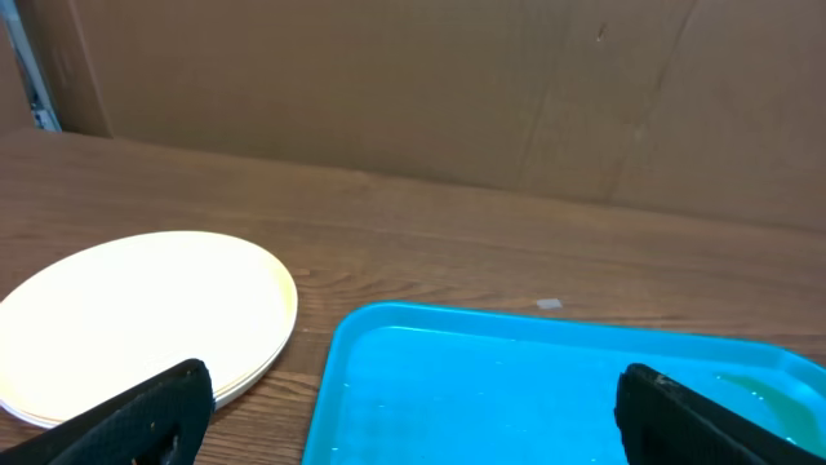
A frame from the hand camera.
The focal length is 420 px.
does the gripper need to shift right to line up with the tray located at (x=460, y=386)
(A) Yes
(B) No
A
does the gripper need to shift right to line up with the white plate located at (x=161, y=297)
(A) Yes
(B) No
B
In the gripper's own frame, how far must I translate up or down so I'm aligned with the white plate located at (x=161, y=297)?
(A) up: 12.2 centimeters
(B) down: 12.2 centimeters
B
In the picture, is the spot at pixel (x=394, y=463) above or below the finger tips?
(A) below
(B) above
A
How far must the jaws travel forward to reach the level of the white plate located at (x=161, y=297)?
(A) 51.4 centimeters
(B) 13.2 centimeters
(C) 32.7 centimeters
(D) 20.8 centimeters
D
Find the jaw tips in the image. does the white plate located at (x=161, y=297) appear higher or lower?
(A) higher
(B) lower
A
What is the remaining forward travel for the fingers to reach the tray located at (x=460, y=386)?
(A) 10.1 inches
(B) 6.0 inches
B
